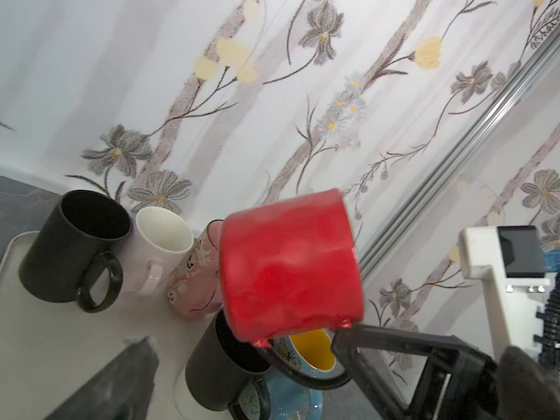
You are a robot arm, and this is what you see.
Input: To reach the tray located at (38, 348), which way would the red mug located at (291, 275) need to slide across the image, right or left?
[A] right
[B] left
Output: [B]
Input: If the robot picked up the tray located at (38, 348) and carried it over to the red mug, would it move up or down in the image?
[A] down
[B] up
Output: [B]
Input: Destination is the tray located at (38, 348). Moving the red mug there: closer to the camera or farther from the camera?
[A] closer
[B] farther
Output: [B]
